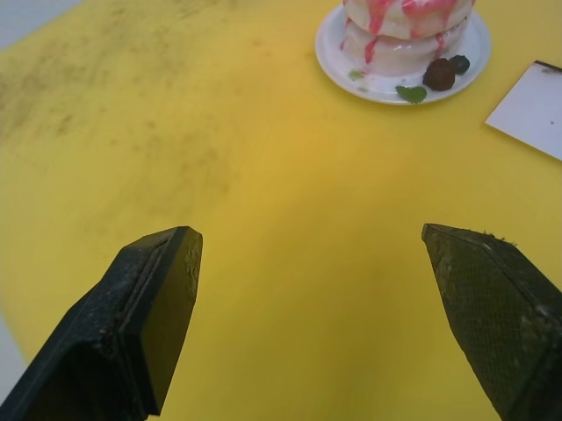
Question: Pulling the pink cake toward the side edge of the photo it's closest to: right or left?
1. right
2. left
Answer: 1

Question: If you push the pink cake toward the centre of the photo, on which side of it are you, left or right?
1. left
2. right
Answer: 2

